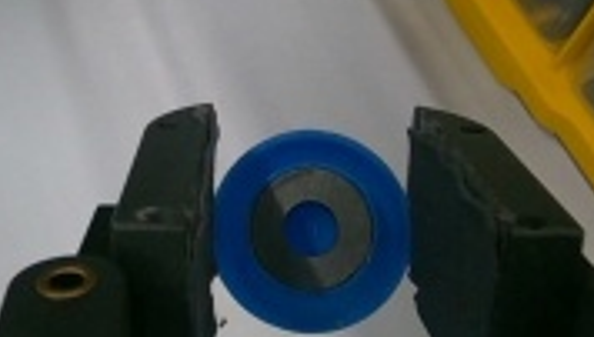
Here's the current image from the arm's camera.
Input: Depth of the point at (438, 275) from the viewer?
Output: around 87 millimeters
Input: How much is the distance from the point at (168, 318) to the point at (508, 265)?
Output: around 33 millimeters
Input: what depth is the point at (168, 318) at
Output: around 73 millimeters
